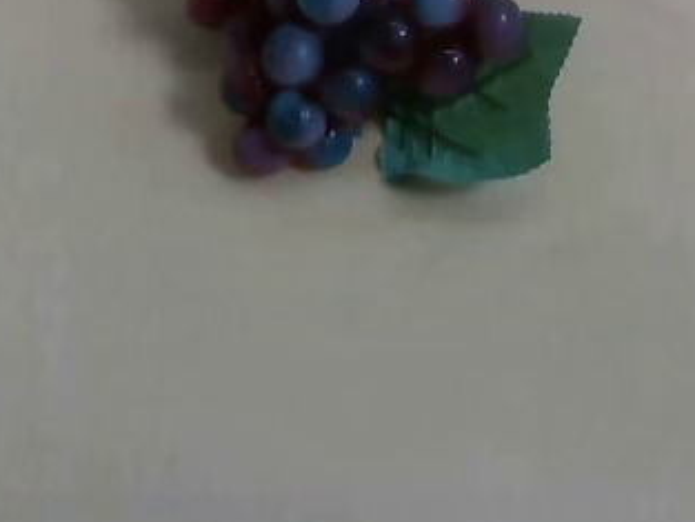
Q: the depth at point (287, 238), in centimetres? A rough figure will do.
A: I'd estimate 41 cm.
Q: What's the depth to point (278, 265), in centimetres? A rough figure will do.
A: It's about 41 cm away.
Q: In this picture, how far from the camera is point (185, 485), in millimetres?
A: Depth: 372 mm.
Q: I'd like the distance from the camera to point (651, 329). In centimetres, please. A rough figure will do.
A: Roughly 41 cm from the viewpoint.
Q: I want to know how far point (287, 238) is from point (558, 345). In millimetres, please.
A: Approximately 86 mm.
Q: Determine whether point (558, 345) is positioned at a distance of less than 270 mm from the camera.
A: no
